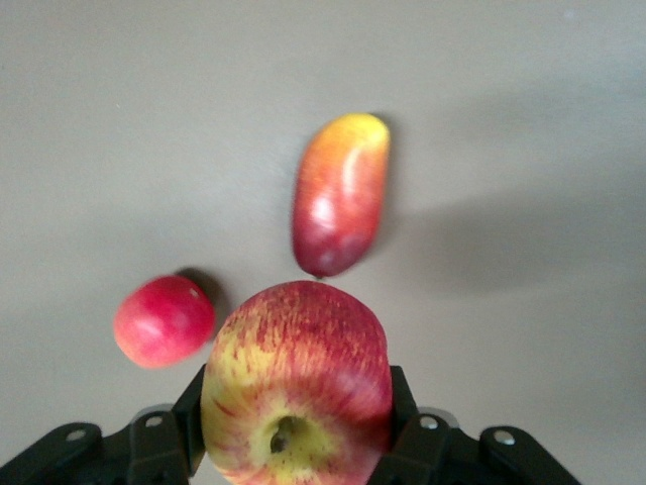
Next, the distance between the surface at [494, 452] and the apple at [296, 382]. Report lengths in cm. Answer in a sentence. The straight-line distance between the surface at [494, 452] and the apple at [296, 382] is 5.6 cm.
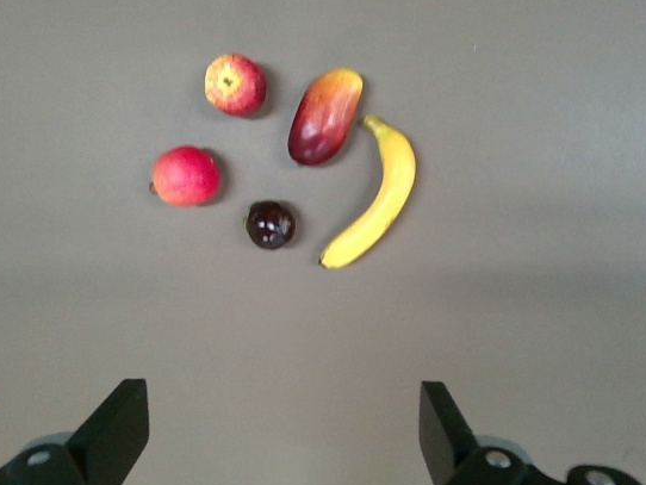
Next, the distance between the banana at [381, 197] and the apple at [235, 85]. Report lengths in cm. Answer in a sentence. The straight-line distance between the banana at [381, 197] and the apple at [235, 85] is 21.0 cm.
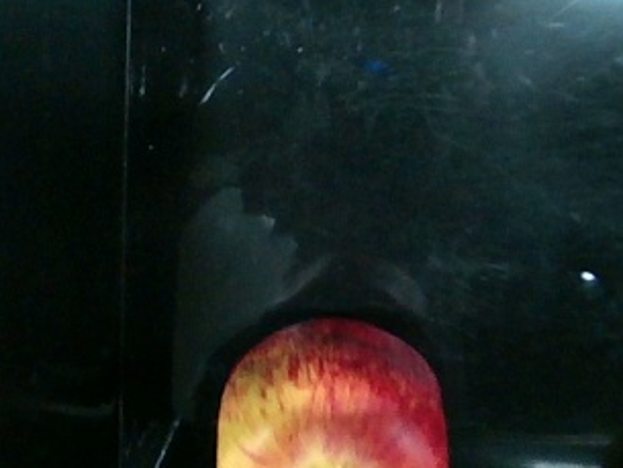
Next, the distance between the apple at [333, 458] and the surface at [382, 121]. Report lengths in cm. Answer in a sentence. The straight-line distance between the apple at [333, 458] and the surface at [382, 121] is 10.2 cm.
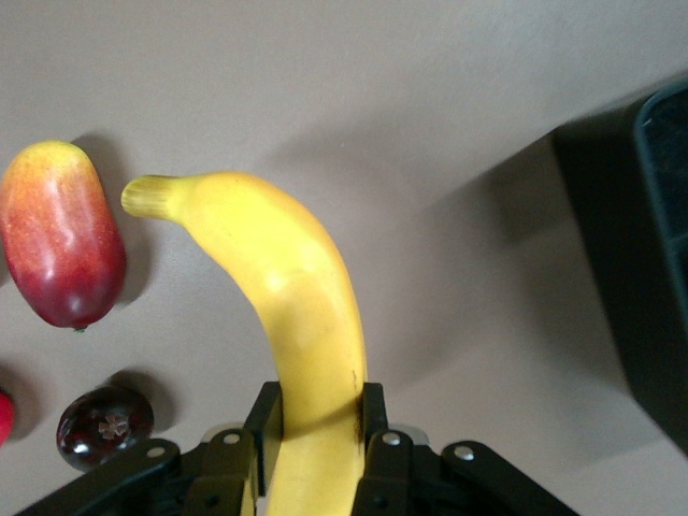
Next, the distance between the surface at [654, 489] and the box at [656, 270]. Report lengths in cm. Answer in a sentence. The straight-line distance between the surface at [654, 489] and the box at [656, 270] is 24.6 cm.
